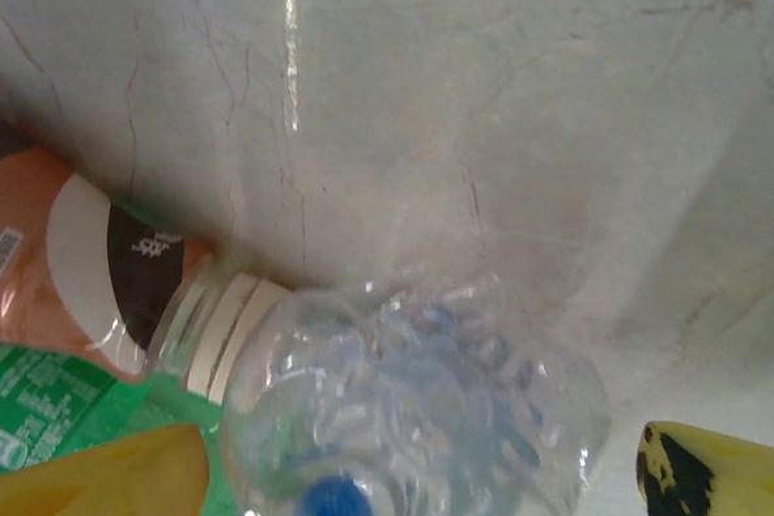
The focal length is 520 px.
Prompt: depth from camera for the green bottle at (59,403)
(Unit: centimetres) Reply in plain English.
Response: It's 15.8cm away.

Prompt: How far above or below the gripper's pointing line is the brown-orange bottle at (79,273) in the wrist camera image (centimetres)? Reply in plain English.
Response: You need 2.1cm up.

Prompt: How much further along its pointing direction must the tool tip go to reach the level of the brown-orange bottle at (79,273) (centimetres)? Reply in plain English.
Response: Looks like 2.7cm.

Prompt: The brown-orange bottle at (79,273), left of the hand or right of it? Reply in plain English.
Response: Should be left.

Prompt: Need the left-right offset of the green bottle at (59,403) wrt the fingertips. (Unit: centimetres) Reply in plain English.
Response: Roughly 11.1cm left.

